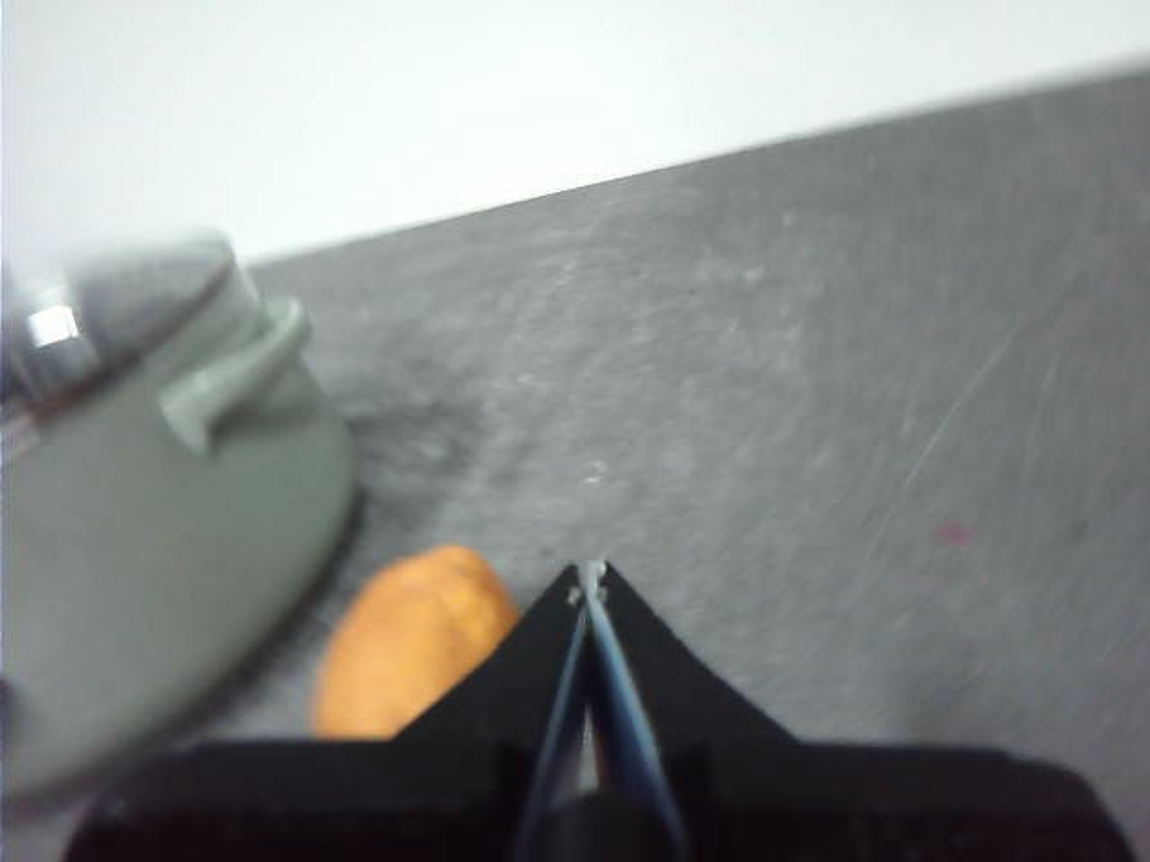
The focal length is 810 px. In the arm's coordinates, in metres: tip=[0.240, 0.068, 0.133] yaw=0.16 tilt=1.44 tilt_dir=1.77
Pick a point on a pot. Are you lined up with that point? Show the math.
Pot: at (153, 505)
Going straight down, the gripper lands: below the picture
Offset right in the picture ≈ -0.172 m
Offset up in the picture ≈ 0.138 m
Picture right, in the arm's axes = (cos(yaw), sin(yaw)) = (cos(0.16), sin(0.16)) = (0.987, 0.159)
Picture up, in the arm's axes = (-sin(yaw), cos(yaw)) = (-0.159, 0.987)
Move = offset right · picture right + offset up · picture up = -0.172 · (0.987, 0.159) + 0.138 · (-0.159, 0.987) = (-0.192, 0.109) m
New position = tip + move = (0.240, 0.068) + (-0.192, 0.109) = (0.048, 0.177) m
Distance to move = √((-0.192)² + 0.109²) = 0.221 m
Lined up (within 0.02 m)? 0.221 ≥ 0.02, so no
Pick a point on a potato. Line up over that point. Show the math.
Potato: at (410, 636)
Going straight down, the gripper lands: below the picture
Offset right in the picture ≈ -0.080 m
Offset up in the picture ≈ 0.084 m
Picture right, in the arm's axes = (cos(yaw), sin(yaw)) = (cos(0.16), sin(0.16)) = (0.987, 0.159)
Picture up, in the arm's axes = (-sin(yaw), cos(yaw)) = (-0.159, 0.987)
Move = offset right · picture right + offset up · picture up = -0.080 · (0.987, 0.159) + 0.084 · (-0.159, 0.987) = (-0.092, 0.070) m
New position = tip + move = (0.240, 0.068) + (-0.092, 0.070) = (0.148, 0.138) m
Distance to move = √((-0.092)² + 0.070²) = 0.116 m
Lined up before the move (within 0.02 m)? 0.116 ≥ 0.02, so no
